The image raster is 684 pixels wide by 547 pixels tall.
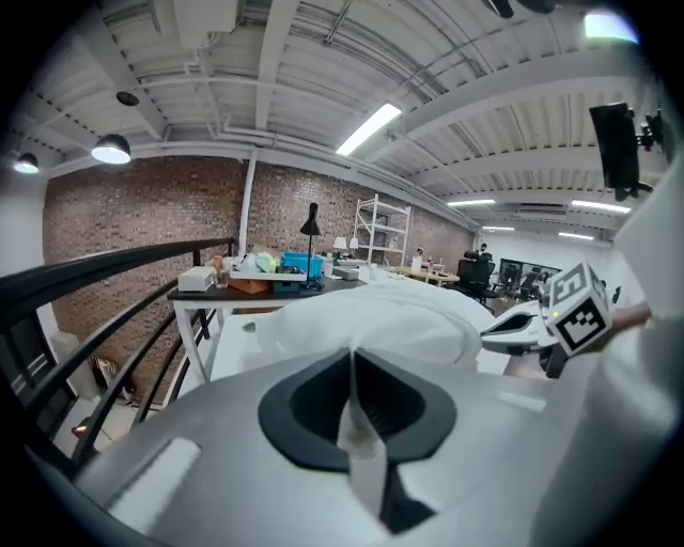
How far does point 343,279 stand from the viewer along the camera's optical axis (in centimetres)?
125.8

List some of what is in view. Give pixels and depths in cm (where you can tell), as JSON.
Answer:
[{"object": "blue plastic bin", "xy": [301, 264]}, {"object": "cluttered white-legged worktable", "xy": [215, 294], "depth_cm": 65.8}]

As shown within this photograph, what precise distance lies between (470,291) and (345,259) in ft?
8.353

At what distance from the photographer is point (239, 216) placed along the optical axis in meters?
2.381

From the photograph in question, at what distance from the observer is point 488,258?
9.637ft

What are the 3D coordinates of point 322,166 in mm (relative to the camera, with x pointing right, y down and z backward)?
(-470, -2029, -2820)

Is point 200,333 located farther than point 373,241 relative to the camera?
No

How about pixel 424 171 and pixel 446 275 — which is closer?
pixel 446 275

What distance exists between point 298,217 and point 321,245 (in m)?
0.683

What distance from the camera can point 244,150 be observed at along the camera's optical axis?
2.102 meters

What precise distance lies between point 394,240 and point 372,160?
5.410ft

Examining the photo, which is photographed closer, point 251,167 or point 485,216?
point 251,167

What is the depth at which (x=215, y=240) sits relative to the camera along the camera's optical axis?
145.6cm

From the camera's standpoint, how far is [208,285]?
70.4 cm

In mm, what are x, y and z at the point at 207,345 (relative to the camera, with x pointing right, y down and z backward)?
(-1195, 655, -1068)

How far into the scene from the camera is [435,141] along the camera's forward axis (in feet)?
7.009

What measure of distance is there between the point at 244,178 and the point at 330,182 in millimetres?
1614

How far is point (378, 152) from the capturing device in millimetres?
2311
